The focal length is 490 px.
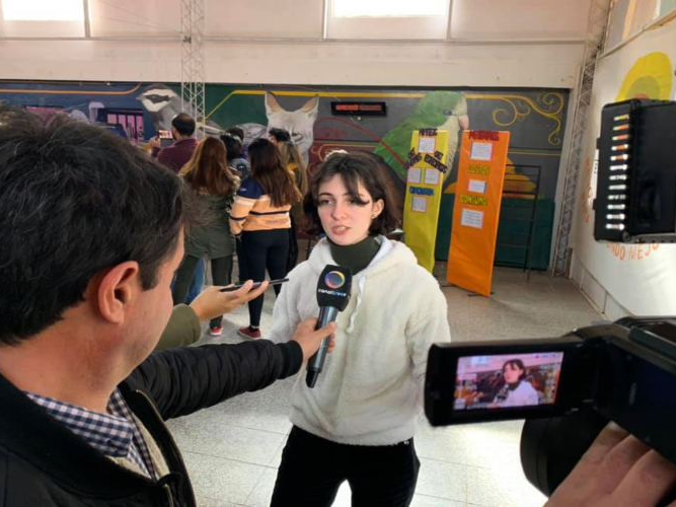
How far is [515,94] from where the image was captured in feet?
20.1

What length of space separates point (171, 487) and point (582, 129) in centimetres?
638

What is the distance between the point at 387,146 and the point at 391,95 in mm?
652

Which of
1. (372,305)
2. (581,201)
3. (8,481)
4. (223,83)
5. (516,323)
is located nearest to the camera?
(8,481)

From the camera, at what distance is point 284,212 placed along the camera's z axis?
3.47m

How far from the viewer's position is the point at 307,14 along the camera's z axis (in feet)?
21.2

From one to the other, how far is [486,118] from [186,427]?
17.4ft

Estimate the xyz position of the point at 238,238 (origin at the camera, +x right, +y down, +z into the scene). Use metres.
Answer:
(-0.71, -0.10, 3.50)

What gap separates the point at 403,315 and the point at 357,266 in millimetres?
192

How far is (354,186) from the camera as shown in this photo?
4.61 ft

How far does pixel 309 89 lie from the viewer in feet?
21.8

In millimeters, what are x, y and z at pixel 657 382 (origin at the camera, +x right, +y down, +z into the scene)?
(316, 128, 500)

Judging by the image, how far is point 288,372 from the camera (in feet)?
3.66

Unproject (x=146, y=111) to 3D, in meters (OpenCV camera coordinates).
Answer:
(-2.79, -2.07, 7.11)

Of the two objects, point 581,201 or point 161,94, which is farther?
point 161,94

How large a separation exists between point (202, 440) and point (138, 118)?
608cm

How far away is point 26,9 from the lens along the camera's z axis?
7303 mm

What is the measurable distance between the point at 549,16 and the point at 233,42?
13.1ft

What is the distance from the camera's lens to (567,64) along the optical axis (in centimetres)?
586

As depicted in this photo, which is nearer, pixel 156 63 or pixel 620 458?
pixel 620 458

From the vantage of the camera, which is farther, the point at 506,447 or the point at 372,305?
the point at 506,447

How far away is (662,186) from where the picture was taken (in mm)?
724

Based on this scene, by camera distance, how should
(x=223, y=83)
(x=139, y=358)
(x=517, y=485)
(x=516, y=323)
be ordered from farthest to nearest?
(x=223, y=83) → (x=516, y=323) → (x=517, y=485) → (x=139, y=358)
